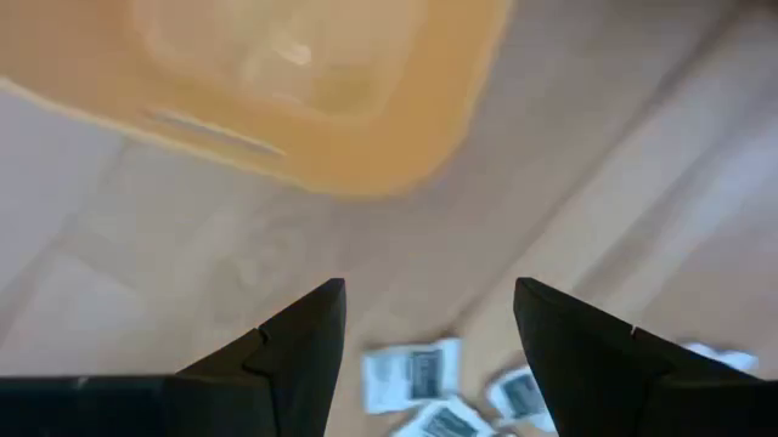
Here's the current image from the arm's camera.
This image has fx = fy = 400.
What lateral offset separates the yellow tray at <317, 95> from the gripper's fingertips? I need it in centimeters.
4.4 centimetres to the left.

Does the hand have to go higher or lower in its camera image to point at the yellow tray?
Up.

How much more must the gripper move forward for its fingers to be level with the yellow tray? I need it in centimeters.
9.1 centimetres.

Can you tell me how I should move the hand, sideways, vertically and forward or back, to get to the small white packet at <409, 372>? I need it in centimeters.
0.1 centimetres to the left, 10.5 centimetres down and 8.9 centimetres forward.

